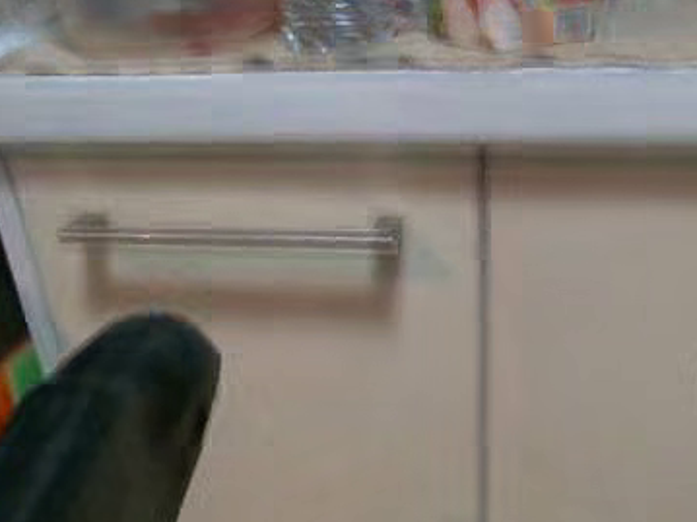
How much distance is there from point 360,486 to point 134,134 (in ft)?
0.85

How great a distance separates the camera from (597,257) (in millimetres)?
397

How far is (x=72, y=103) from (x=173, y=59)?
5.7 centimetres

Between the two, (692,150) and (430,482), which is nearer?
(692,150)

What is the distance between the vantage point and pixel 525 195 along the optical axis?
0.39m

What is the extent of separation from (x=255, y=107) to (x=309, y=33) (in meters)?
0.07

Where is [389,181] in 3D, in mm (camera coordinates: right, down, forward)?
(20, -41, 404)

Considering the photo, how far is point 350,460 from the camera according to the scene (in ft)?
1.61

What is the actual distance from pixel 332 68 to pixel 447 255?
0.11 metres

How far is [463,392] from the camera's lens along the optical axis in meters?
0.45

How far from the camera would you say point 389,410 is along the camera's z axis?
469mm

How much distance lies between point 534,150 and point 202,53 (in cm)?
18.7

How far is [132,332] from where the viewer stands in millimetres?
91

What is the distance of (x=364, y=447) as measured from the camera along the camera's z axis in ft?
1.59

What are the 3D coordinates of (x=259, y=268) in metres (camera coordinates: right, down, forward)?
(-0.051, 0.005, 0.439)

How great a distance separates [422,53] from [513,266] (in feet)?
0.40

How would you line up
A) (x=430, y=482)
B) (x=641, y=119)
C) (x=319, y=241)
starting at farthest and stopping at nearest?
(x=430, y=482) > (x=319, y=241) > (x=641, y=119)

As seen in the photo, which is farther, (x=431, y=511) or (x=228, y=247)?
(x=431, y=511)

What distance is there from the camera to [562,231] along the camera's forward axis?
1.298 ft

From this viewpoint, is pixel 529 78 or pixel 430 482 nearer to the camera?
pixel 529 78

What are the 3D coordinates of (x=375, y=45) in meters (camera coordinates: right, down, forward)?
(0.014, -0.115, 0.418)

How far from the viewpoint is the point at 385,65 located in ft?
1.27

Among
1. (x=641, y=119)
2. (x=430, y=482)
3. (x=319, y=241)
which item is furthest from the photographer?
(x=430, y=482)
